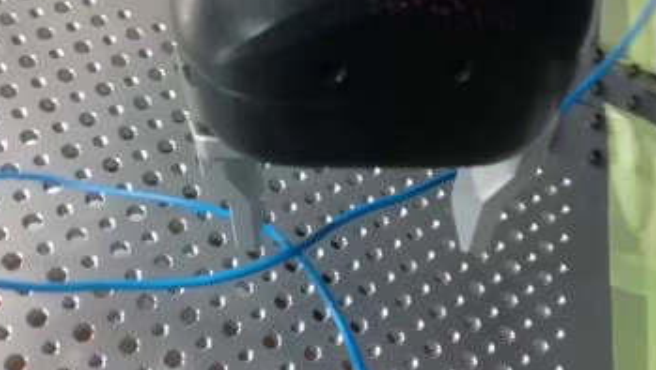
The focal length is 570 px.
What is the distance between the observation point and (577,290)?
0.33 m

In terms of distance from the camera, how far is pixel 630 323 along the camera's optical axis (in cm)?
32.7

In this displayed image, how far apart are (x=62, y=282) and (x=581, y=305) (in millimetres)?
271

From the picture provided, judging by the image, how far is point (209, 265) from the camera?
273mm

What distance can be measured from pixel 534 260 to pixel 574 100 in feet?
0.41

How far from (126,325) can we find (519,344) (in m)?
0.20

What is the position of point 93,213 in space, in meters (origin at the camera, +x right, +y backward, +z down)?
(-0.111, -0.268, 0.013)

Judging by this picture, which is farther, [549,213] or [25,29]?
[549,213]

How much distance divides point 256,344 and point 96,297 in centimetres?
7.5

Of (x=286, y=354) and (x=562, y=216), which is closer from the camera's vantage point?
(x=286, y=354)

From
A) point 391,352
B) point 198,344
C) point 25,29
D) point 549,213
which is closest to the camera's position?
point 198,344

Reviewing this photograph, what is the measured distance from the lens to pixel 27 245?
0.25 m

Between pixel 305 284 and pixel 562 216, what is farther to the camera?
pixel 562 216

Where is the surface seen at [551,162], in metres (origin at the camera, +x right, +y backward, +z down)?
(0.141, -0.364, -0.014)

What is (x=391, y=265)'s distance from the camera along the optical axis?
0.30 meters

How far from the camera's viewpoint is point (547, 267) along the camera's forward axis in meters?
0.33

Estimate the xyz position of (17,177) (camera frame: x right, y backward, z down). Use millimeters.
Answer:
(-144, -265, -3)

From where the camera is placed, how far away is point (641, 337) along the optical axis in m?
0.33

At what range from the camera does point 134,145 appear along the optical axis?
0.948ft

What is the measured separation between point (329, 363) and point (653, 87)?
12.84 inches

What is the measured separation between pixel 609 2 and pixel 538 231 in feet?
0.74

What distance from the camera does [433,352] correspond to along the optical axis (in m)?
0.29

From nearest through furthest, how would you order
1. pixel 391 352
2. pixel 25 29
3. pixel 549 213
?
pixel 391 352, pixel 25 29, pixel 549 213
